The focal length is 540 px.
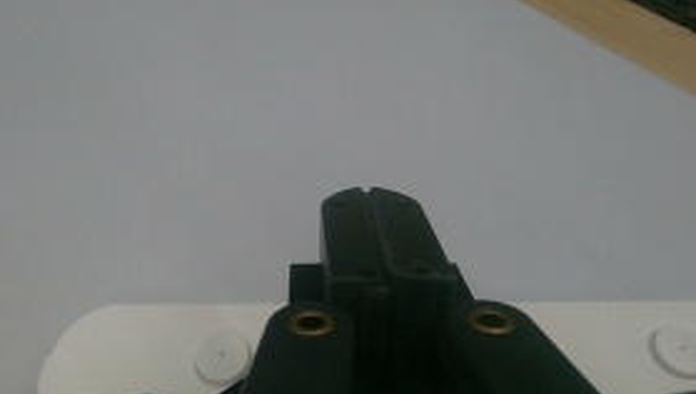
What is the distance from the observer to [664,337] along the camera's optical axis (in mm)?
159

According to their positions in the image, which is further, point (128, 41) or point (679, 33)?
point (679, 33)

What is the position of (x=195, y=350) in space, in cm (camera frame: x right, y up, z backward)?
(-4.1, -4.1, -14.3)

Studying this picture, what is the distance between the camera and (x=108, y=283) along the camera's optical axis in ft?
0.619

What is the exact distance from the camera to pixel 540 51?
308mm

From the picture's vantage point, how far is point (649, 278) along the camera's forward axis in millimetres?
216

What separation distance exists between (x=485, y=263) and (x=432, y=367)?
0.470ft

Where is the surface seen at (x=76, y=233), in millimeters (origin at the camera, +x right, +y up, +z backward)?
(-105, -14, -201)

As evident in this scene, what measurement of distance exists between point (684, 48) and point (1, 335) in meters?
0.388

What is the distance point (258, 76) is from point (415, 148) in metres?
0.089

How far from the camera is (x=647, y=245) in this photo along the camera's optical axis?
8.92 inches

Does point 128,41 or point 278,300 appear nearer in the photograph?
point 278,300

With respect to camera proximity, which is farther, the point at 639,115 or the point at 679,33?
the point at 679,33

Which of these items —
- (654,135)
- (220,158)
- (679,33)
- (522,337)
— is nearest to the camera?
(522,337)

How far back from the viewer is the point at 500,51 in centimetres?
30.7

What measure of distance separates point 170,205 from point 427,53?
0.164m

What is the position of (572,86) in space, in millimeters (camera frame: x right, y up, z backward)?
(115, 57, -290)

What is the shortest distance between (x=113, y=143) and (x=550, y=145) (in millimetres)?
199

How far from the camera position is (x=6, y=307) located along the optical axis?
0.585 ft

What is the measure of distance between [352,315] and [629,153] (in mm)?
230

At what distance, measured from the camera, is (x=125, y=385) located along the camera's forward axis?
0.443 ft

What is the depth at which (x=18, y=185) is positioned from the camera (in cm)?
21.3

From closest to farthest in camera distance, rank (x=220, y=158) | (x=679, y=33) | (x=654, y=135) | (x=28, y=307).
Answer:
(x=28, y=307), (x=220, y=158), (x=654, y=135), (x=679, y=33)
